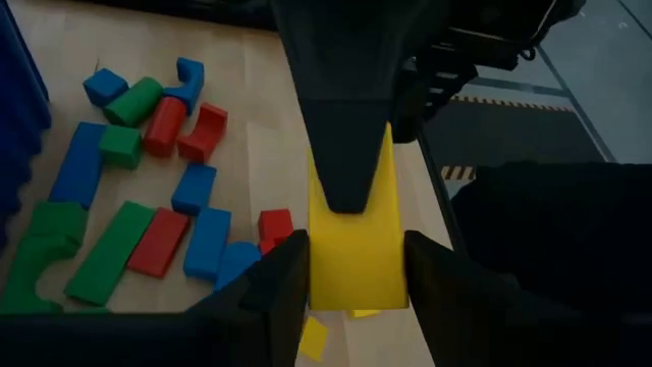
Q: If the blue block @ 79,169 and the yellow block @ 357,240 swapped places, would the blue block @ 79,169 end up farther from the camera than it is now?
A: no
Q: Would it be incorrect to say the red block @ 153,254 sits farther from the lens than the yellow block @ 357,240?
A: no
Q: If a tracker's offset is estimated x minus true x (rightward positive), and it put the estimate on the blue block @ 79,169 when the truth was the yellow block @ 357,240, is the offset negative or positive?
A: negative
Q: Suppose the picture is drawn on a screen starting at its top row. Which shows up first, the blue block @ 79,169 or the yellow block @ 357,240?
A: the blue block
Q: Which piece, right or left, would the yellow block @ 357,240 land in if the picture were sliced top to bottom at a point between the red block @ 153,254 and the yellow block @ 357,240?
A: right
